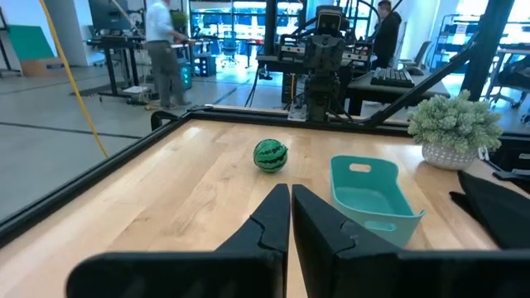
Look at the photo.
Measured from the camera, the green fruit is 46.2cm away.
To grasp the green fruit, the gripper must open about 5.8cm.
